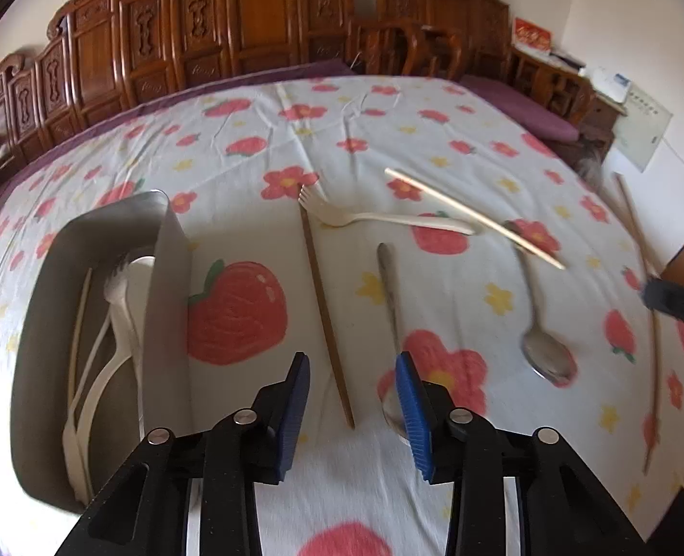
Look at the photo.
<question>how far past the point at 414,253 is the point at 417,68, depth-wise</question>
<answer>35.6 centimeters</answer>
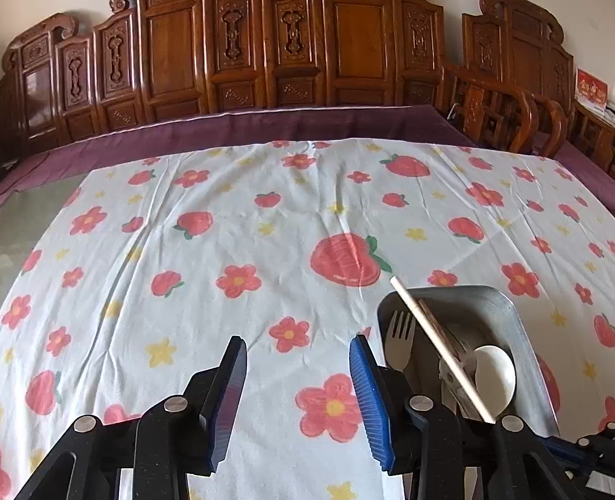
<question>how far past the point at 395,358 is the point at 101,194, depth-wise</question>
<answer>20.9 centimeters</answer>
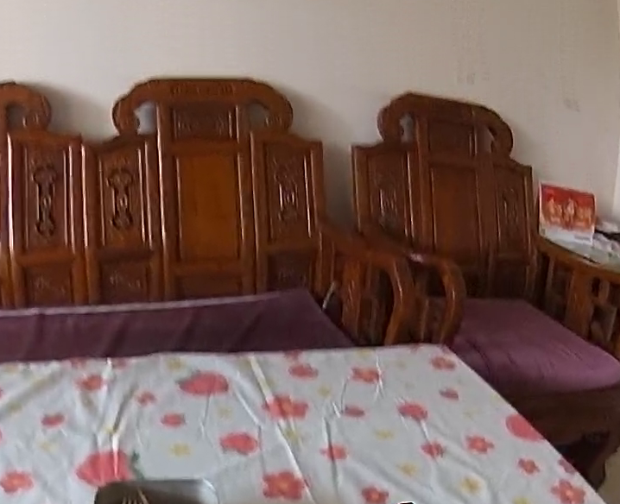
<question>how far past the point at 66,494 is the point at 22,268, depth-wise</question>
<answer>85.1 centimeters</answer>
